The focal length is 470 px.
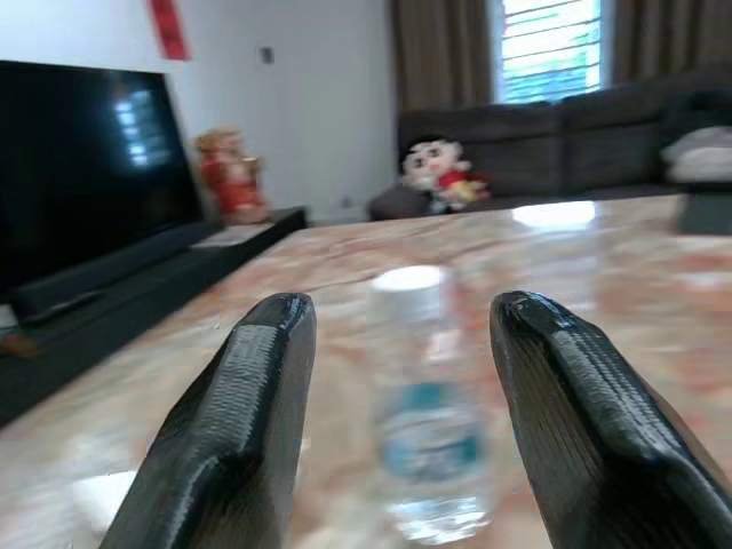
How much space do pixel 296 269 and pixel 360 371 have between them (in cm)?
35.7

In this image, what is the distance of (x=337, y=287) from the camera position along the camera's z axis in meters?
0.603

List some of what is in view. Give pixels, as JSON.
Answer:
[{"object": "big TV", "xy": [80, 170]}]

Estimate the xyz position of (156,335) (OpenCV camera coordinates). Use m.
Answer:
(-0.252, 0.075, 0.544)

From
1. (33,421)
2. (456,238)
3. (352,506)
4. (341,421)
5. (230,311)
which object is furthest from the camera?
(456,238)

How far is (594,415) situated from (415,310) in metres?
0.135

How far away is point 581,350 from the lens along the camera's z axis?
0.069m

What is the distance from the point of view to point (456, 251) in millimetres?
674

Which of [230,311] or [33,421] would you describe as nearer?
[33,421]

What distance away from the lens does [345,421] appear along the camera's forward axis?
33.0cm

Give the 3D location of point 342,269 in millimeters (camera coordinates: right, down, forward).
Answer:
(-41, -4, 684)

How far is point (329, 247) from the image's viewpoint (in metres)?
0.815

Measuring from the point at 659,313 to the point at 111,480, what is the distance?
43.9cm

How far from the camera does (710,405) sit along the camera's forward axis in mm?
289

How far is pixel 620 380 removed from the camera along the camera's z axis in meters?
0.063

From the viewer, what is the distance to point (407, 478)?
9.10 inches

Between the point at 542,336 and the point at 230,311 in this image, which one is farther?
the point at 230,311

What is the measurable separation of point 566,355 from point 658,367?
12.79 inches
